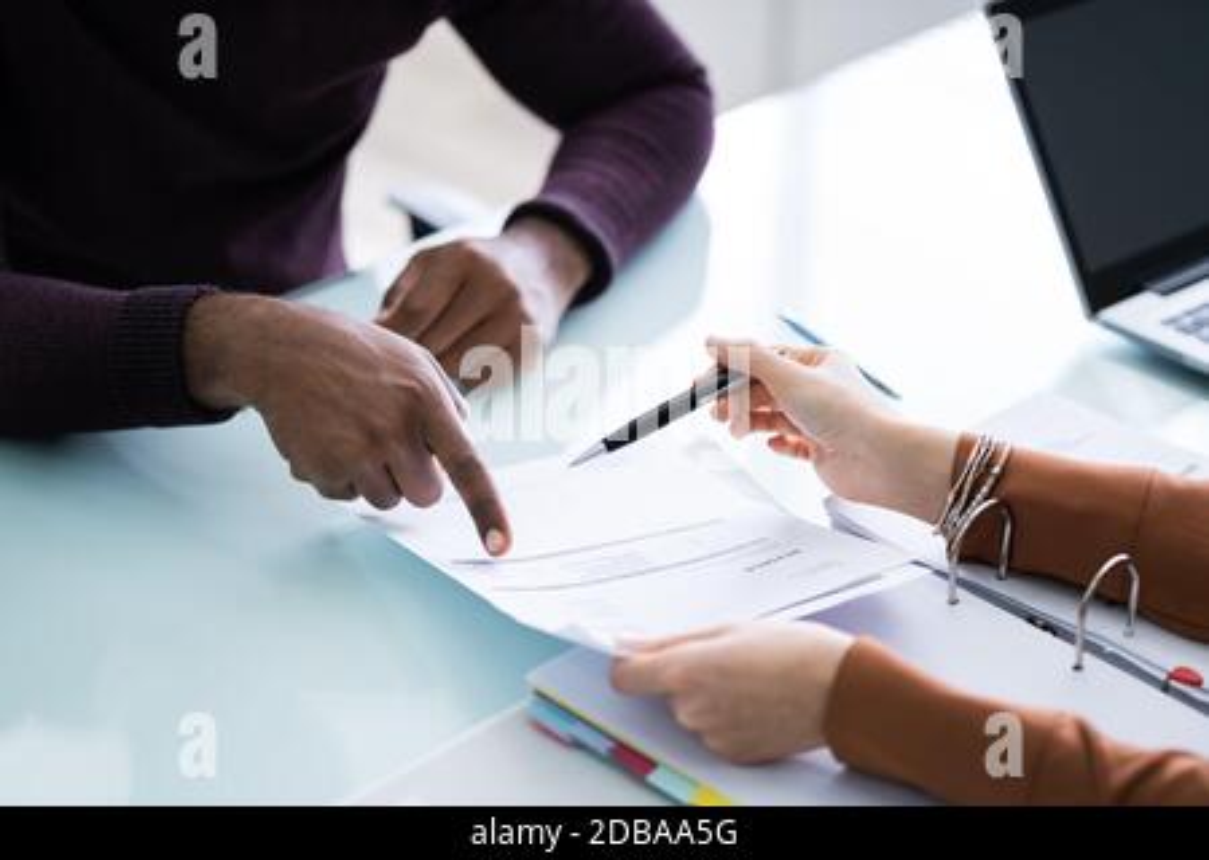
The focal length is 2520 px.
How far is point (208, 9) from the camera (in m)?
1.489
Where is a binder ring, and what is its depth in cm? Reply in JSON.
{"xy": [1092, 592], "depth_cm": 119.7}
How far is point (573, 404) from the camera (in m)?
1.416
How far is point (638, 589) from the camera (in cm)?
120.6
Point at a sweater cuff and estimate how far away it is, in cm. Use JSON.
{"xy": [157, 358], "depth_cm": 129.6}
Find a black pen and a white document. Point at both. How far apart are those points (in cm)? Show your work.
Black pen: at (667, 415), depth ~ 133.0 cm
White document: at (640, 552), depth ~ 123.9 cm
Difference across the image ~ 7.0 cm
Depth difference = 133.0 - 123.9 = 9.1 cm
Total distance = sqrt(difference across the image**2 + depth difference**2) = sqrt(7.0**2 + 9.1**2) = 11.5 cm
